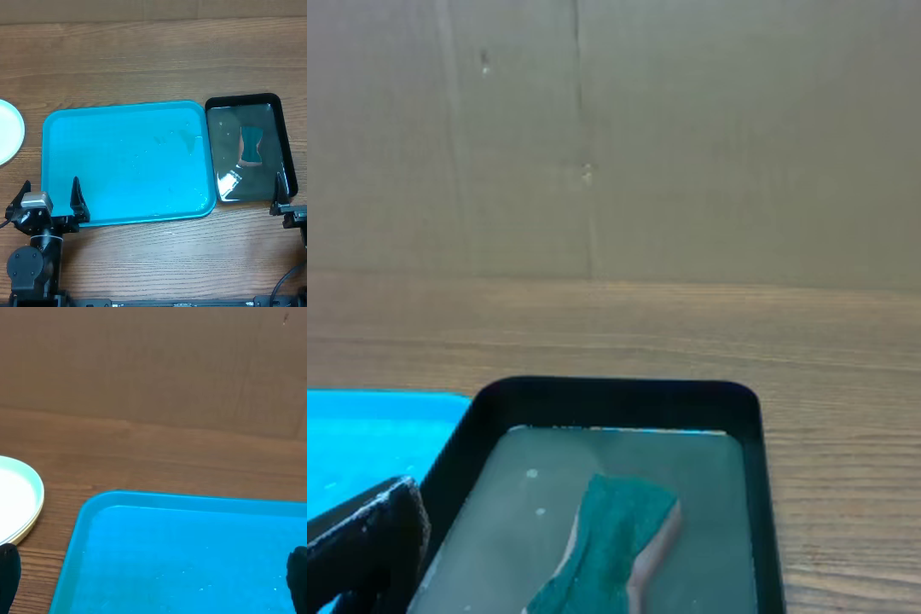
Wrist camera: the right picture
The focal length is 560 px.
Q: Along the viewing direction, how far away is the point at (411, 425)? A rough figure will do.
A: 17 in.
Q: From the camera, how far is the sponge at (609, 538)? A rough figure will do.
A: 11 in.
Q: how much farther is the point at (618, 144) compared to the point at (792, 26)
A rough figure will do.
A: 3 in.
